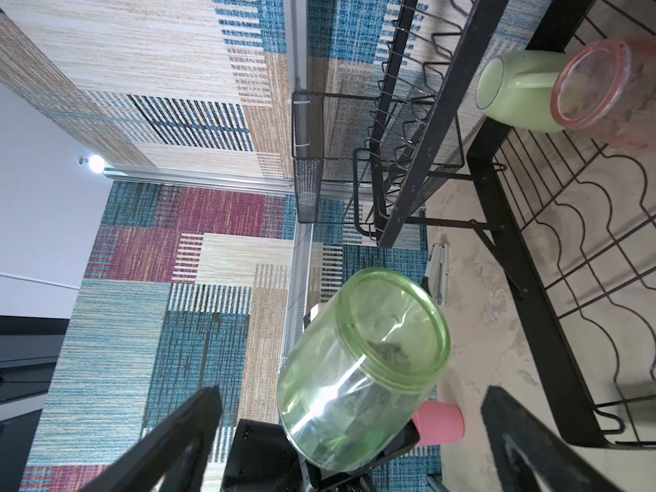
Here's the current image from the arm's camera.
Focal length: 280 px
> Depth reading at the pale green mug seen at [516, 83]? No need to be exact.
31 centimeters
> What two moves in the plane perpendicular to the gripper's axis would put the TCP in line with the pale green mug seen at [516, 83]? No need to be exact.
right: 19 centimeters / up: 10 centimeters
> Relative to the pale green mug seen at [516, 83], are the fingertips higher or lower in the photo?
lower
